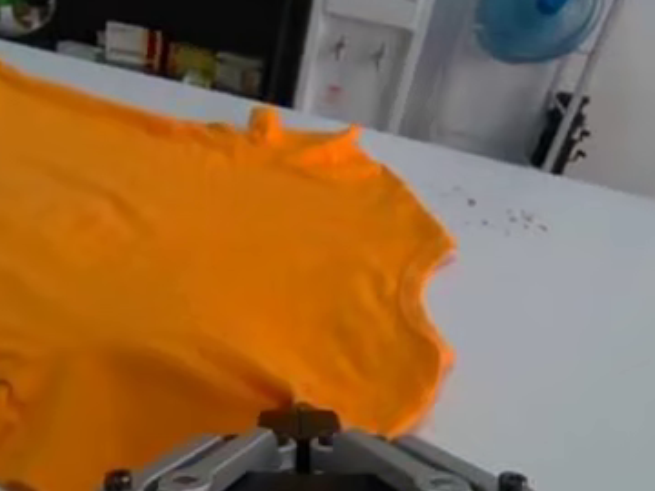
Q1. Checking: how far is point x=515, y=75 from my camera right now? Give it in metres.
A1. About 1.943 metres from the camera.

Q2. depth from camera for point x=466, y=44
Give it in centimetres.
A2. 189.7 centimetres.

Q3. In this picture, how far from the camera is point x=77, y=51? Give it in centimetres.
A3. The depth is 183.6 centimetres.

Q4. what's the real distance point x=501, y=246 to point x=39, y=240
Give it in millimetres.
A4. Close to 388 millimetres.

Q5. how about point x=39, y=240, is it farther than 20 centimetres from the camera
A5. yep

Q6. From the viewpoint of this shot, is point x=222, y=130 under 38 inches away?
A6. yep

